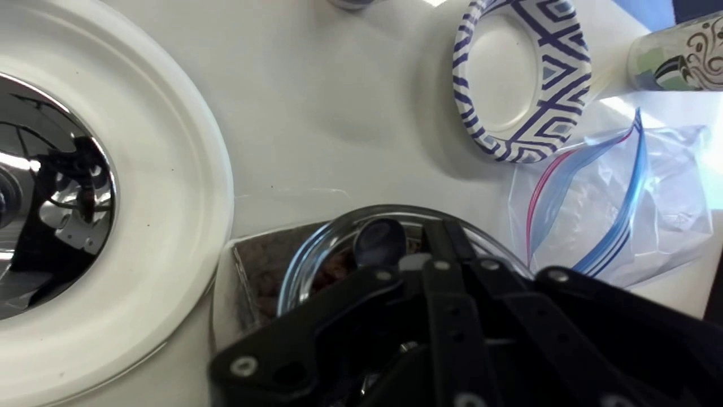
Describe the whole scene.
A black gripper reaches in from the bottom of the view over a clear round-rimmed container with something brown inside. A large white plate with a shiny, mirror-like round object on it is at the left. A blue-and-white patterned paper bowl, a patterned cup and a clear zip bag are on the white table to the upper right.
I'm wondering how far the bag near 659,203 is from the spot near 382,243. Use a full sentence.
The estimated distance from the bag near 659,203 to the spot near 382,243 is 11.7 inches.
does the spot near 382,243 sit closer to the lens than the surface at 213,117 does
Yes
From the viewpoint of this shot, is the surface at 101,334 under 5 inches away?
No
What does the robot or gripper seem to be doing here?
Possibly scooping food from a container
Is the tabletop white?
Yes, it is white.
Quick one: depth of the bag near 659,203? Use a full sentence.
The estimated depth of the bag near 659,203 from the camera is 14.1 inches.
